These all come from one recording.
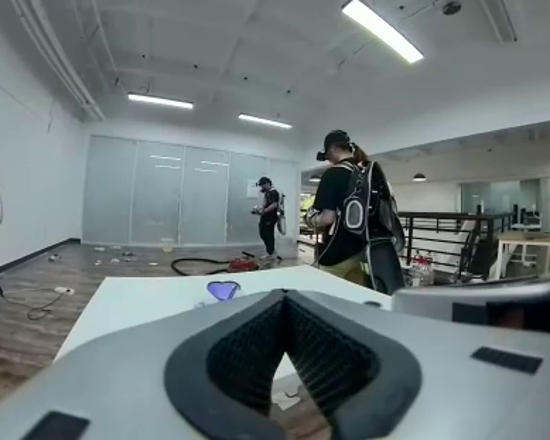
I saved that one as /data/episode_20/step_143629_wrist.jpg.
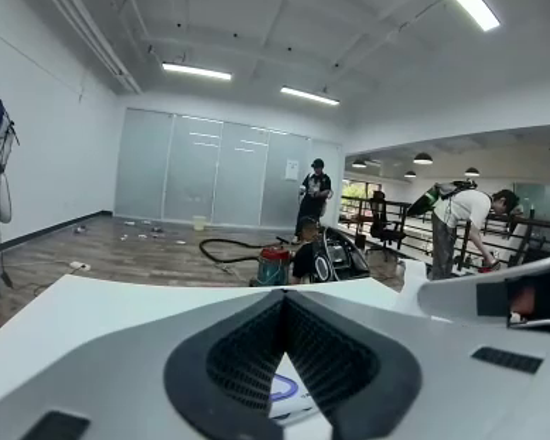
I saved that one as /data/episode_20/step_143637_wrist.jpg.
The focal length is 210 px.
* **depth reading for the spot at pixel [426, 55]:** 8.4 ft
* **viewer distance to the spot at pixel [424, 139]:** 9.8 ft
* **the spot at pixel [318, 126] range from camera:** 15.8 ft
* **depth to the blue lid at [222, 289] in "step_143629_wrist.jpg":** 2.0 ft
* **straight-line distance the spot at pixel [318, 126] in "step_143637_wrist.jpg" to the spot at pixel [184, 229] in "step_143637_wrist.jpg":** 12.6 ft
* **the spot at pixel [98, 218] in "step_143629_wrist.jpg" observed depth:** 12.3 ft
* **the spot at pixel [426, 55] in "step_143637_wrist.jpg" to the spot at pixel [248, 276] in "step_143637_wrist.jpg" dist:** 14.7 ft
